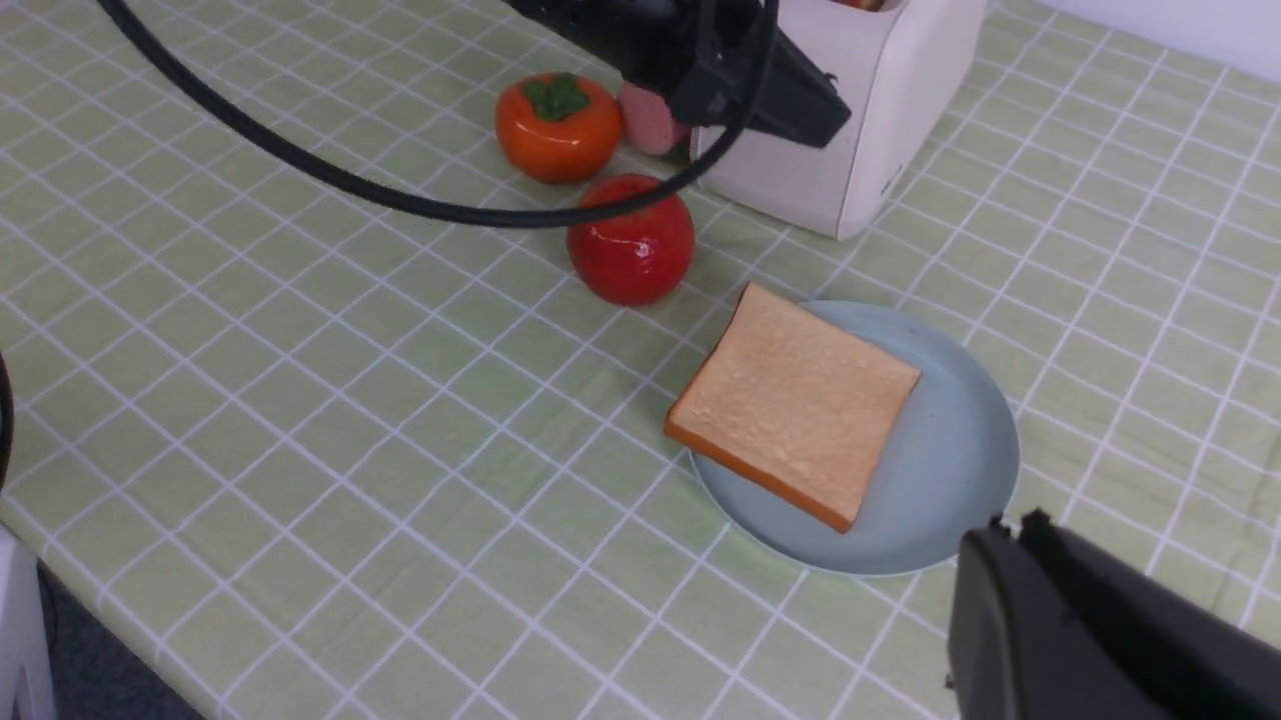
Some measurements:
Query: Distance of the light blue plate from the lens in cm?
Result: Close to 52.2 cm.
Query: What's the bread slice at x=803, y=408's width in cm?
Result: Close to 10.7 cm.
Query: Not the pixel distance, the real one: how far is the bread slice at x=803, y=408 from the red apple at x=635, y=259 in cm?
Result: It comes to 14.0 cm.
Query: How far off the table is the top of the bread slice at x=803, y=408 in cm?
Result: It reaches 5.1 cm.
